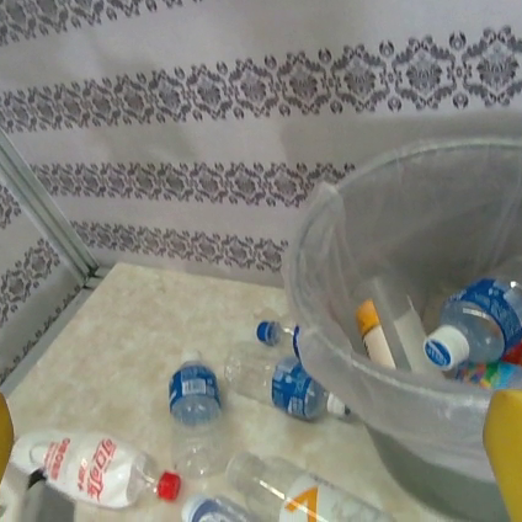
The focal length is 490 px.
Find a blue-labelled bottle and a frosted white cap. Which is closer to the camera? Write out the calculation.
Blue-labelled bottle: at (486, 318), depth ~ 40.3 cm
Frosted white cap: at (191, 355), depth ~ 71.5 cm
Depths: 40.3 < 71.5
Closer to the camera: blue-labelled bottle
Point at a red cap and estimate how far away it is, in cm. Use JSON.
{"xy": [169, 481], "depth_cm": 55.8}
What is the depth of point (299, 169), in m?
0.581
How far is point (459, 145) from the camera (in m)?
0.438
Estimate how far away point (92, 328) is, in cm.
83.8
